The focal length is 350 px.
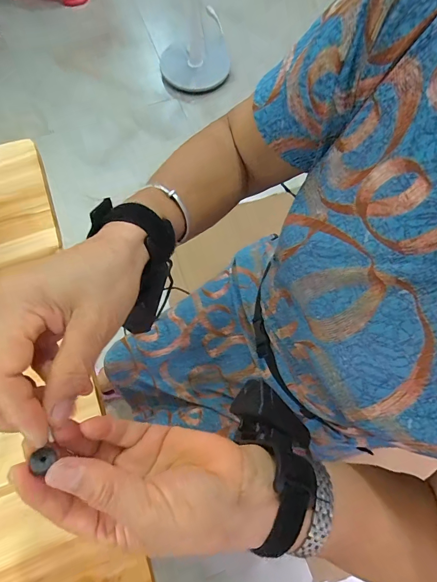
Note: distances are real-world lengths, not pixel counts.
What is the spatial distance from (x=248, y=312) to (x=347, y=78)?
33.9cm

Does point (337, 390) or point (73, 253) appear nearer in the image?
point (73, 253)

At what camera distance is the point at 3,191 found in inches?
16.65

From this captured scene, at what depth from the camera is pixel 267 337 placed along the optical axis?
46.0 centimetres

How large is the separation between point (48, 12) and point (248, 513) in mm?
2516

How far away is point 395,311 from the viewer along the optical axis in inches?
8.62

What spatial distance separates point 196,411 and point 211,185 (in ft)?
1.363

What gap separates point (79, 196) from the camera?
1.252 meters

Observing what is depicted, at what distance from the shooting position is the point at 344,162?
243mm

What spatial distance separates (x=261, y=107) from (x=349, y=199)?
12.2cm

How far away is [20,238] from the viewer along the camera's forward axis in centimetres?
40.3

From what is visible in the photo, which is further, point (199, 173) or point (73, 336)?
point (199, 173)

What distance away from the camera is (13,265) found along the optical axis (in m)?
0.389

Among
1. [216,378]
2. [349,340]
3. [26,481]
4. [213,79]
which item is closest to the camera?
[26,481]

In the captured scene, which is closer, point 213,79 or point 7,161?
point 7,161

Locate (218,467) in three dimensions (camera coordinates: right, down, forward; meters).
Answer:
(0.000, 0.109, 0.216)

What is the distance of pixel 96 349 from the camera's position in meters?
0.203

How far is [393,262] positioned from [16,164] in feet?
1.452

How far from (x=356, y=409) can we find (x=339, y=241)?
0.125 metres

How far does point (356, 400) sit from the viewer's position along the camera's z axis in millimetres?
256

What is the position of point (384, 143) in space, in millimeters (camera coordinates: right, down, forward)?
(101, -90, 214)

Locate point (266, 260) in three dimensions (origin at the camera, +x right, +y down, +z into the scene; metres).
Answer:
(0.075, -0.047, 0.546)

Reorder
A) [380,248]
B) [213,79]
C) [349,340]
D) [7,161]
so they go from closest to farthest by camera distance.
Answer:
[380,248], [349,340], [7,161], [213,79]
